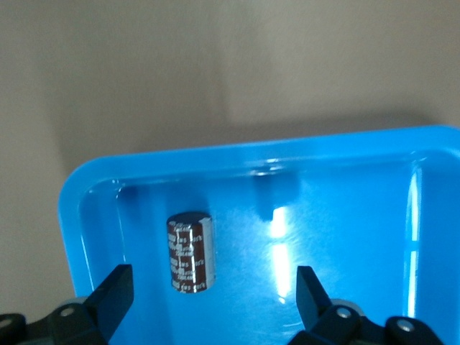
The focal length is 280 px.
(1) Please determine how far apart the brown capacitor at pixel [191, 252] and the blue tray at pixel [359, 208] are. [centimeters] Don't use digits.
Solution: twelve centimetres
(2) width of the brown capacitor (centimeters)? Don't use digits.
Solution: three centimetres
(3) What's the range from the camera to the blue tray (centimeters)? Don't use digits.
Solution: twenty centimetres
